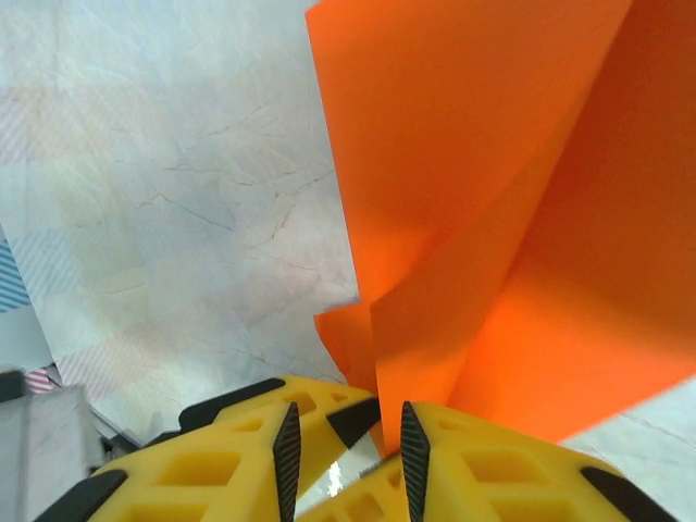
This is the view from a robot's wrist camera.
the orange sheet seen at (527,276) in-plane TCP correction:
right: 2 in / up: 1 in
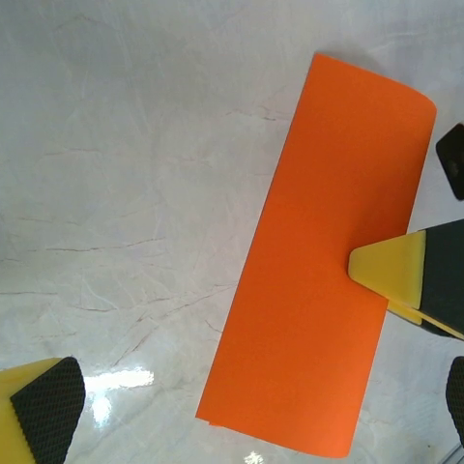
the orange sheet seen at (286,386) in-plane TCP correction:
right: 0 in / down: 3 in
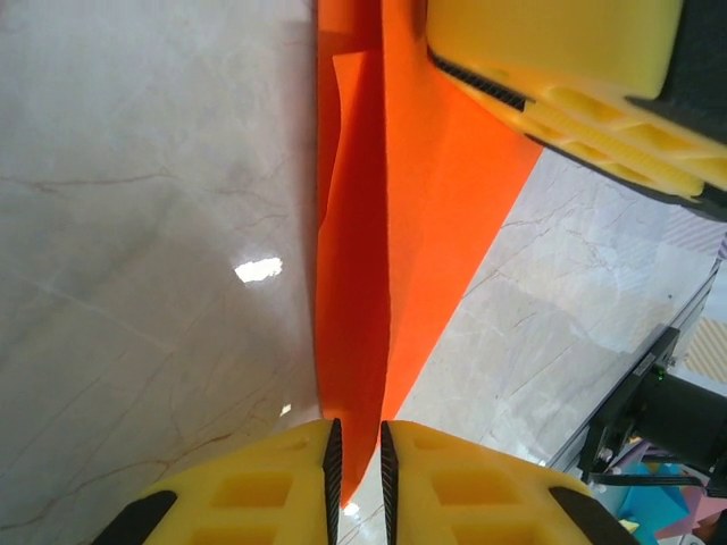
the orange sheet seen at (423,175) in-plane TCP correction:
right: 1 in / up: 2 in
